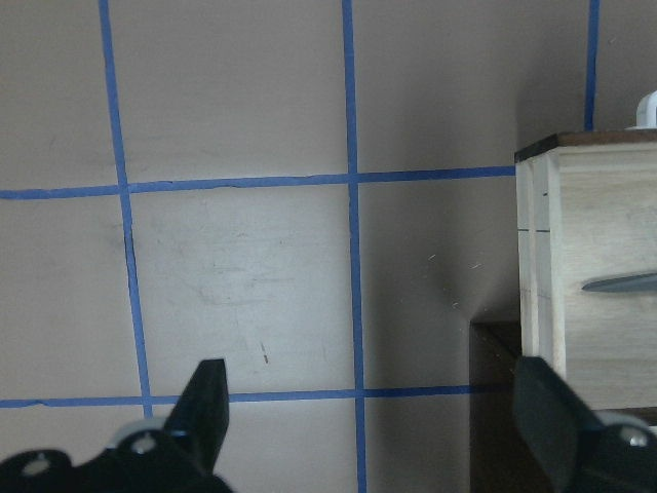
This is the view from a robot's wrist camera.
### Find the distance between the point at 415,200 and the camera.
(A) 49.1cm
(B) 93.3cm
A

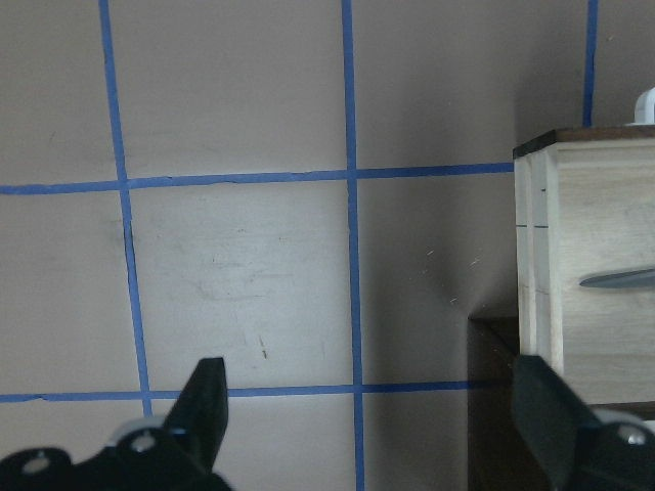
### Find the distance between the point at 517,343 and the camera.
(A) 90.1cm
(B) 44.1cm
B

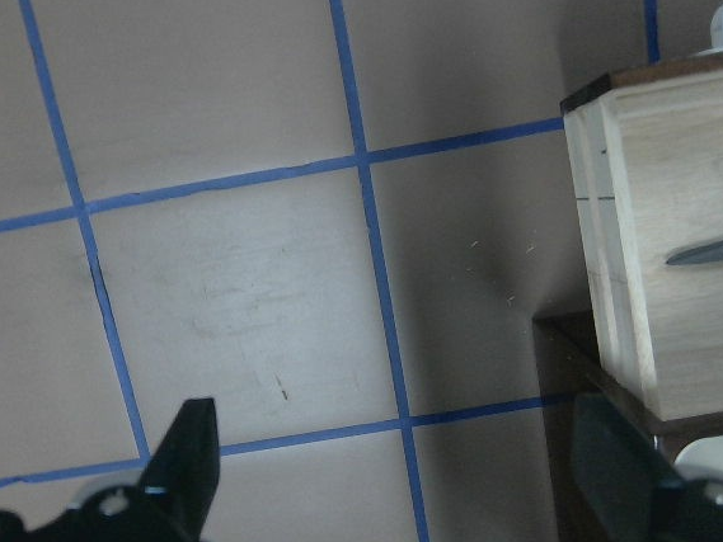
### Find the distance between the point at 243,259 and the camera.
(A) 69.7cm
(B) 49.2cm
B

